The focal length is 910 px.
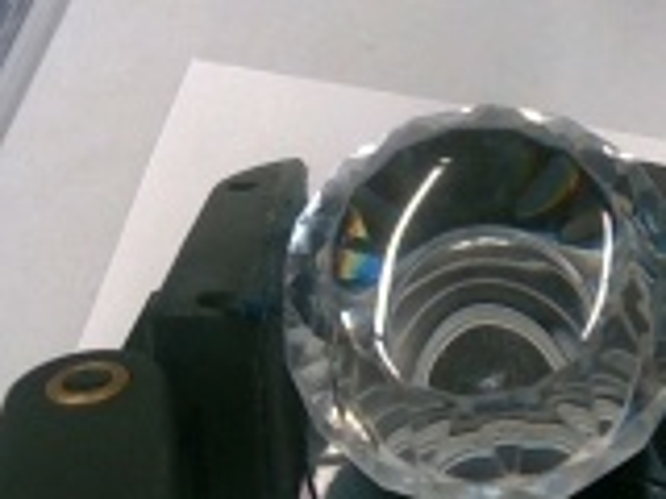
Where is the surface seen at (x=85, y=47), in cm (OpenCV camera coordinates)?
(-4.4, -3.6, 17.1)

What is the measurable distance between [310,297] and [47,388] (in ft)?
0.08

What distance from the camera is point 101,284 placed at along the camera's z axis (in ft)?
0.49

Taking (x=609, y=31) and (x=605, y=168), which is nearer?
(x=605, y=168)

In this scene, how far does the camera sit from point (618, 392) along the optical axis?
3.07 inches

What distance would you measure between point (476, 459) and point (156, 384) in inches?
1.12

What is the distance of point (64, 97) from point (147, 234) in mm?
33

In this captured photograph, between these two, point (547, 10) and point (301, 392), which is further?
point (547, 10)

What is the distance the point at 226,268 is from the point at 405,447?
0.02 m

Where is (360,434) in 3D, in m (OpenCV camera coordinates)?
(0.003, 0.017, 0.081)

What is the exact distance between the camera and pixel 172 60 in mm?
166

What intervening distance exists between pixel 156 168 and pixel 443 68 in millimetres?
52

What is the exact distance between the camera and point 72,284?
152 mm

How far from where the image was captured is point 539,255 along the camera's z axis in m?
0.08

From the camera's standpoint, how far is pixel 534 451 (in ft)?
0.26

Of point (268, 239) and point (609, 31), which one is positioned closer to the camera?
point (268, 239)

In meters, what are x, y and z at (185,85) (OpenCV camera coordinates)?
(-0.025, -0.029, 0.164)

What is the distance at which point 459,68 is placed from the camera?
15.5 cm

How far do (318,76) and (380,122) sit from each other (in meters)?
0.01

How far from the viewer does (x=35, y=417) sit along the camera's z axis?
0.07 m

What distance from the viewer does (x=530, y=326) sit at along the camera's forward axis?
82mm
